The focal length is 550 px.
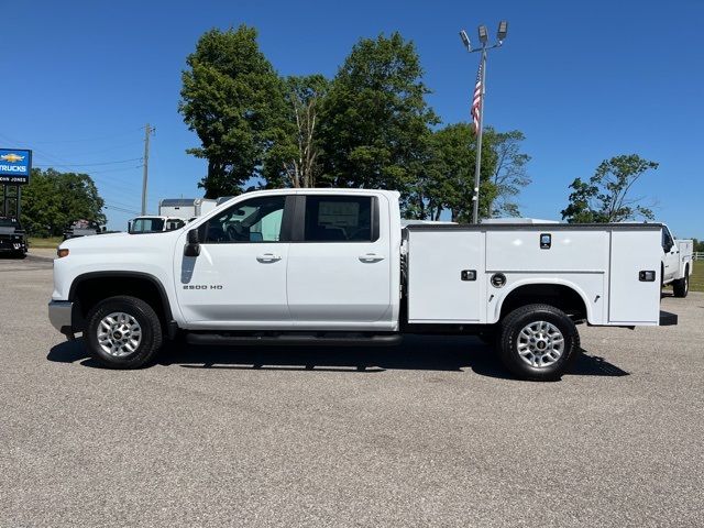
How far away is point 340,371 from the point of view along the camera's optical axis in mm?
6262

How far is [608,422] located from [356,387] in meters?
2.32

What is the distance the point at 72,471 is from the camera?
3.57m

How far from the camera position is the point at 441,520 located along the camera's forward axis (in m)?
3.02

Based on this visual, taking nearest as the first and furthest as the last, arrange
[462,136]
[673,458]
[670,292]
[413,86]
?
[673,458] → [670,292] → [413,86] → [462,136]

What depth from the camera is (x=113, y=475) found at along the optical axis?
3514 millimetres

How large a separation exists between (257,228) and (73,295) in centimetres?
218

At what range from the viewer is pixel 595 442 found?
13.8 ft

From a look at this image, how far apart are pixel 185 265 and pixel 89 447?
2.42 metres

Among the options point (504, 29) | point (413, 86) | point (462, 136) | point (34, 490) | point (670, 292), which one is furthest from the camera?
point (462, 136)

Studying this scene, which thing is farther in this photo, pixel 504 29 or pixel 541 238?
pixel 504 29

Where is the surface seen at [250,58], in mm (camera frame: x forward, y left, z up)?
(32625, 5998, 12094)

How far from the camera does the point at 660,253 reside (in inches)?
221

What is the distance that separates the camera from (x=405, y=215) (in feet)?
130

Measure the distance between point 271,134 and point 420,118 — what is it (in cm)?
965

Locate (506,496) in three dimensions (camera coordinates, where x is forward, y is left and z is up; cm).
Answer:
(333, -93, -140)

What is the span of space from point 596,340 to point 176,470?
6.94 m

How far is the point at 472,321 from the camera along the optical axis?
19.5 ft

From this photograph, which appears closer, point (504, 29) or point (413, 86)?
point (504, 29)

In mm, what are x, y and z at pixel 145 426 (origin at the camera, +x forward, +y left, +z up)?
(4398, 1639, -1290)

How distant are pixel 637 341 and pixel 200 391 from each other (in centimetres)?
659

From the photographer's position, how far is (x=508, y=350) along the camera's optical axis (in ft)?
19.2

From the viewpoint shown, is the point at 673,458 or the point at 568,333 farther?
the point at 568,333
